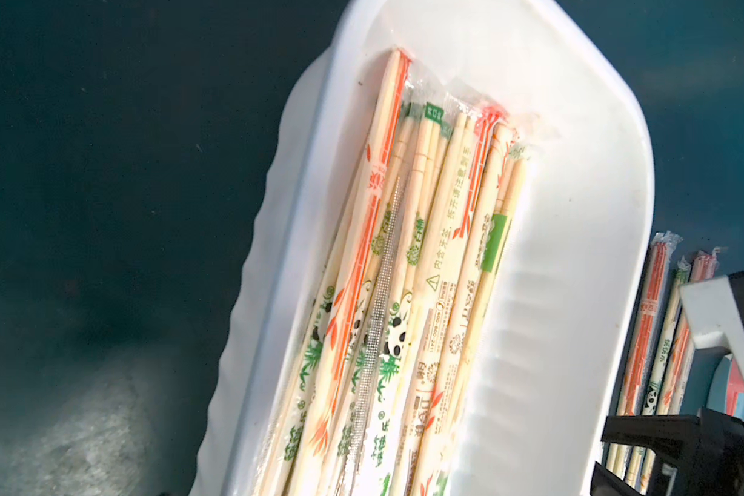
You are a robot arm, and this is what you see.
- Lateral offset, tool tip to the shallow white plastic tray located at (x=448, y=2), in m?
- 0.018 m right
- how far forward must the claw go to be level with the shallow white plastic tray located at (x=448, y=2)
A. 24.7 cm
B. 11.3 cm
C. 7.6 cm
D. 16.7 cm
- C.
